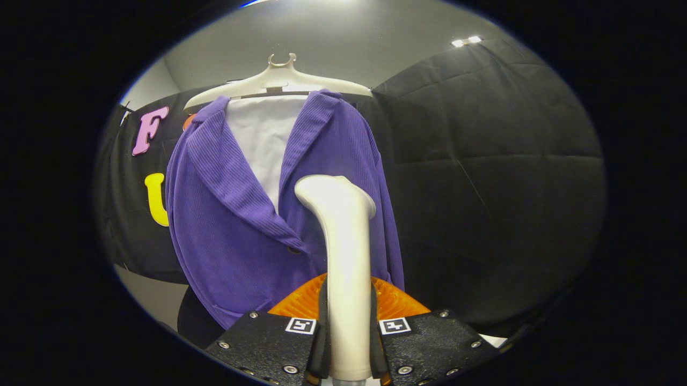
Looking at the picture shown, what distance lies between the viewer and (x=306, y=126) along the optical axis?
22.8cm

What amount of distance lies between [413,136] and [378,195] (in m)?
0.551

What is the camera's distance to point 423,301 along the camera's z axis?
0.639 meters

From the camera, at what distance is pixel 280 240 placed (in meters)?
0.199

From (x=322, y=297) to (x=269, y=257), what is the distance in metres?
0.156

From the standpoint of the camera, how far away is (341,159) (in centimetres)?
26.1

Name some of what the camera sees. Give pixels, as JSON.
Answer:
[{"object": "pale hanger", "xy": [276, 83]}]

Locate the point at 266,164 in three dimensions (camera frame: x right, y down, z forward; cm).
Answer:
(-11.8, -5.9, 23.0)

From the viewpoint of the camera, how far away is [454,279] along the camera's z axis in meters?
0.518

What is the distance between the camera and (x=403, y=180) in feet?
2.530

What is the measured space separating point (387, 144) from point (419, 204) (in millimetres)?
397

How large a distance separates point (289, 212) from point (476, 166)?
0.561 m

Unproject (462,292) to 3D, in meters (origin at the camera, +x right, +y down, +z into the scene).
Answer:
(0.439, 0.407, 0.476)

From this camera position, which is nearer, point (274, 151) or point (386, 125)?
point (274, 151)

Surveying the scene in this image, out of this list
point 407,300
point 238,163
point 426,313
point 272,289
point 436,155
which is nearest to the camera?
point 426,313

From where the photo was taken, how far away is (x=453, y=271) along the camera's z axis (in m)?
0.531

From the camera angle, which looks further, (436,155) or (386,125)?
(386,125)

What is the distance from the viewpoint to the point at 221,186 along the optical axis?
0.175 meters
